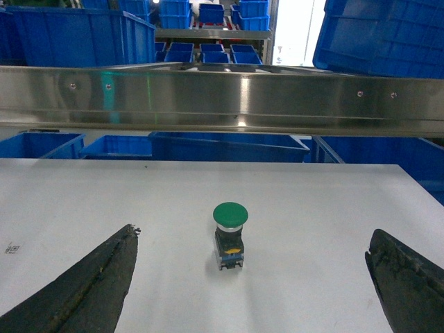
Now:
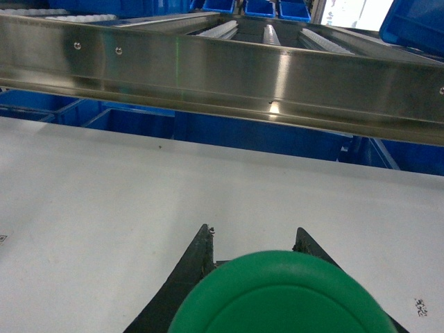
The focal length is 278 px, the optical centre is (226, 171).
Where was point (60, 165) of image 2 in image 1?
[57, 189]
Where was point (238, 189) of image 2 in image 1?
[218, 190]
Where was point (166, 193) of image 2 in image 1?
[156, 199]
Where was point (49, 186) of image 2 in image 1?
[51, 205]
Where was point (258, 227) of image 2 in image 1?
hidden
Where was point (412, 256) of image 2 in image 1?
[363, 220]
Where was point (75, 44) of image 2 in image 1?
[71, 85]
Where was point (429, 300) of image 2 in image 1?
hidden
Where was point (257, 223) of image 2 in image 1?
hidden
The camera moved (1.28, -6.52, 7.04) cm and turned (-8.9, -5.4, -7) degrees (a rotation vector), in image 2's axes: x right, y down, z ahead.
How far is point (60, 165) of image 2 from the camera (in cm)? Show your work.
Match in image 1: (57, 189)
Lens distortion: small
Without the rotation = (57, 189) rotated by (8.9, 5.4, 7) degrees = (92, 128)
Parallax in y = 128 - 165 = -37 px
Pixels from centre = 128 - 171 = -43 px
Depth = (focal length * move down - pixels from centre * move ahead) / parallax = (278 * (-6.52) - (-43) * 7.04) / (-37) = (-1812.56 - (-302.72)) / (-37) = -1509.84 / (-37) = 40.8 cm
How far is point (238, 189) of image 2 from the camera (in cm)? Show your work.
Match in image 1: (218, 190)
Lens distortion: small
Without the rotation = (218, 190) rotated by (8.9, 5.4, 7) degrees = (245, 147)
Parallax in y = 147 - 189 = -42 px
Pixels from centre = 147 - 171 = -24 px
Depth = (focal length * move down - pixels from centre * move ahead) / parallax = (278 * (-6.52) - (-24) * 7.04) / (-42) = (-1812.56 - (-168.96)) / (-42) = -1643.6 / (-42) = 39.1 cm
